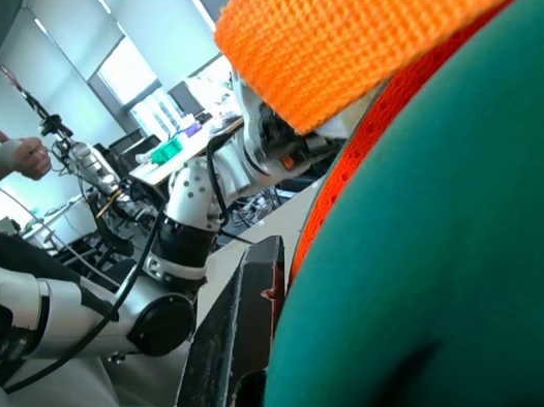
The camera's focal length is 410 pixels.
Input: What is the direct line distance between the spot at (388, 27) and the spot at (129, 288)?
Output: 36.2 cm
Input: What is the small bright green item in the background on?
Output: Table
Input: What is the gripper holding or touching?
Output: It isn't clear whether the gripper is holding or touching anything, though a large smooth teal surface is very close to the camera.
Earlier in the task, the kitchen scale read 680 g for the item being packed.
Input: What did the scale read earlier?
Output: 680 g
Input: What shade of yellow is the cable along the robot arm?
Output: Black
Input: Estimate the distance from the camera to the spot at (388, 27).
Output: 6.0 cm
